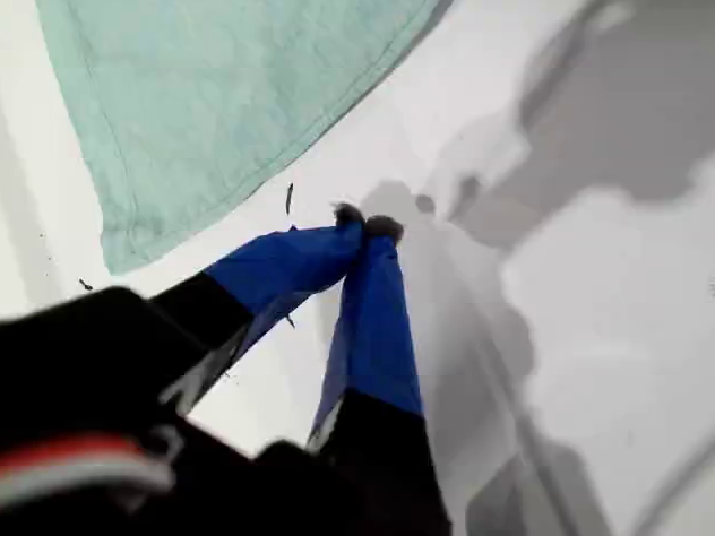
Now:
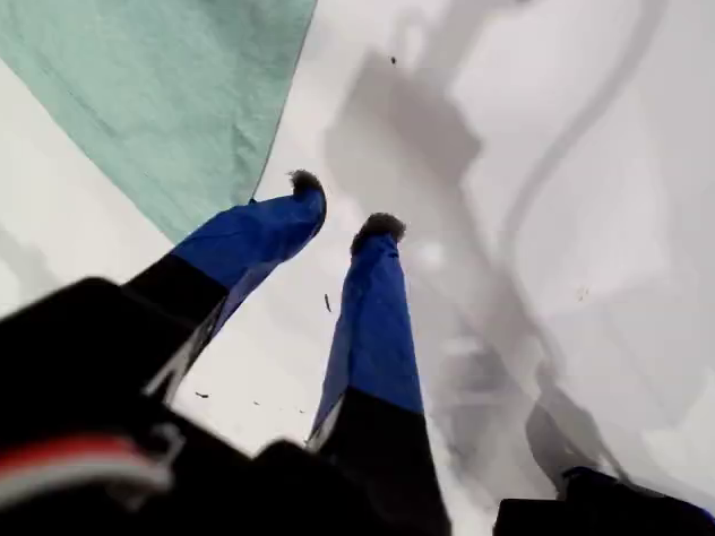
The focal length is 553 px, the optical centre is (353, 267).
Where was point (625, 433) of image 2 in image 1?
out of view
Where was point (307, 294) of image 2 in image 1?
[261, 199]
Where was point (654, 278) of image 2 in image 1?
out of view
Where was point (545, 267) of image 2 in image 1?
[622, 270]
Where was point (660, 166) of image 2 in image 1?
out of view
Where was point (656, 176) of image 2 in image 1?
out of view
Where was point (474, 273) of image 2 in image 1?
[504, 243]
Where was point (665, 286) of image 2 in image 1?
out of view
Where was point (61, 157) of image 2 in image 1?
out of view
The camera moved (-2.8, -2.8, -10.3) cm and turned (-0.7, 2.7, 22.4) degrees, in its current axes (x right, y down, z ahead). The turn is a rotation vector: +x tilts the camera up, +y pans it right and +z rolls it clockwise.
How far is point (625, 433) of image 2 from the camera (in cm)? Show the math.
Match in image 1: out of view, so can't triangulate
Depth by eye: about 27.4 cm
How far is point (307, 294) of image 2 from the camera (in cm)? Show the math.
Match in image 1: (261, 199)
Lens distortion: small
Corrected for the turn = (261, 199) rotated by (0.7, -2.7, -22.4) degrees = (214, 237)
Parallax in x = 214 - 307 = -93 px
Pixels from centre = 214 - 353 = -139 px
Depth = (focal length * move right - pixels from centre * move ahead) / parallax = (553 * (-2.8) - (-139) * (-10.3)) / (-93) = (-1548.4 - 1431.7) / (-93) = -2980.1 / (-93) = 32.0 cm
